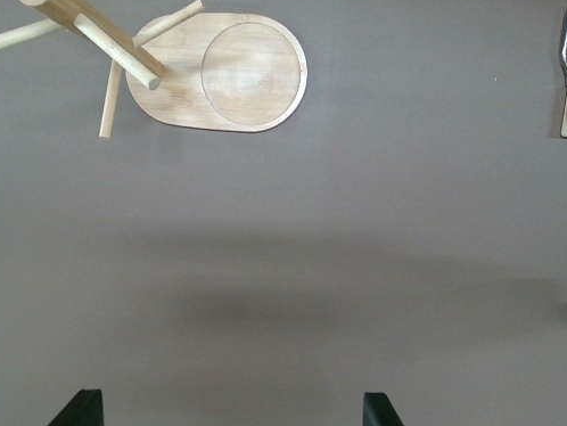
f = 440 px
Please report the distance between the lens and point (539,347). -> ~610 mm
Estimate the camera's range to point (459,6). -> ~542 mm
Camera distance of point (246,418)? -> ~612 mm
